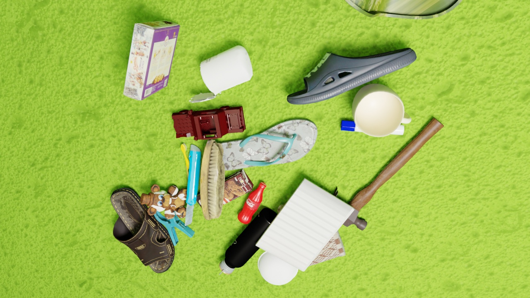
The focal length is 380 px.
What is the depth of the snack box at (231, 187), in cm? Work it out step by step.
Opposite edges: (200, 205), (249, 177)
Physical size across the view ≈ 14.0 cm
Size in the image = √((249 - 200)² + (205 - 177)²) = 56 px
Distance = focal length × physical size / size in the image = 380 × 14.0 / 56 = 95.0 cm
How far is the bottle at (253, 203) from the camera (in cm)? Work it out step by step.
Opposite edges: (264, 182), (241, 222)
Physical size across the view ≈ 11.5 cm
Size in the image = √((264 - 241)² + (222 - 182)²) = 46 px
Distance = focal length × physical size / size in the image = 380 × 11.5 / 46 = 95.0 cm
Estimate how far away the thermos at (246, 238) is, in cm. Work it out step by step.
Opposite edges: (275, 211), (223, 272)
Physical size across the view ≈ 20.6 cm
Size in the image = √((275 - 223)² + (272 - 211)²) = 80 px
Distance = focal length × physical size / size in the image = 380 × 20.6 / 80 = 97.9 cm
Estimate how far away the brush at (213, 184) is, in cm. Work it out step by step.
Opposite edges: (213, 139), (208, 220)
Physical size across the view ≈ 19.0 cm
Size in the image = √((213 - 208)² + (220 - 139)²) = 81 px
Distance = focal length × physical size / size in the image = 380 × 19.0 / 81 = 89.1 cm
